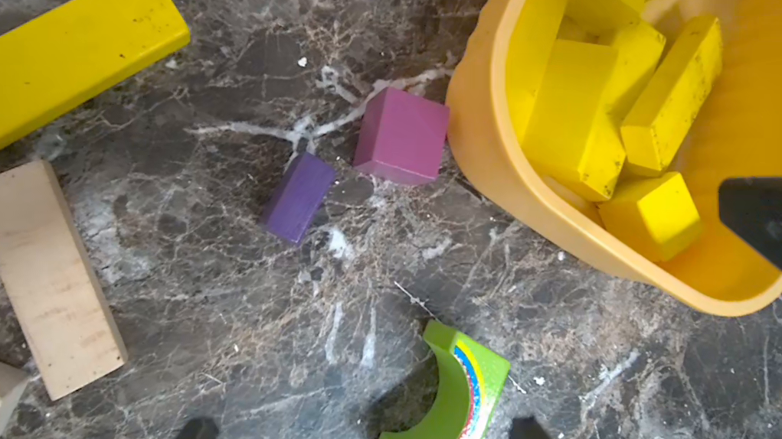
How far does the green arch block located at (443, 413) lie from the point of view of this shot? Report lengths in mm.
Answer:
Approx. 217 mm
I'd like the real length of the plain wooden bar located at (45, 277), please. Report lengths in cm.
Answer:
Approx. 7.5 cm
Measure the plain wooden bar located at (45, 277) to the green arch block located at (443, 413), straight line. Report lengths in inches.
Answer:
Approx. 6.4 in
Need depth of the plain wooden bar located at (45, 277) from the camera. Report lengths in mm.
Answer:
Approx. 178 mm
